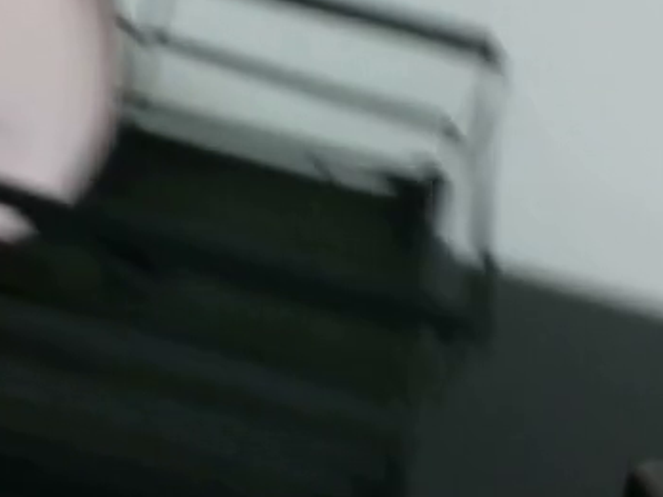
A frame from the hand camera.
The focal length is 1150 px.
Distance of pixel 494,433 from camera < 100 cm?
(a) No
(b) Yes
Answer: b
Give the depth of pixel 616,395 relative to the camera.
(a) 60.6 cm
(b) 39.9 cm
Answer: a
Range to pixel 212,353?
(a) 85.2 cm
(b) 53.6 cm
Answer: b
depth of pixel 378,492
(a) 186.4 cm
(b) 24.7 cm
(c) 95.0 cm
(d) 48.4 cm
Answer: d
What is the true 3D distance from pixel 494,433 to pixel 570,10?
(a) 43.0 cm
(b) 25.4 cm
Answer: b
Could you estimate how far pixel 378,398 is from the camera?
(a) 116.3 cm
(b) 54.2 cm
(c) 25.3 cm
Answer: b
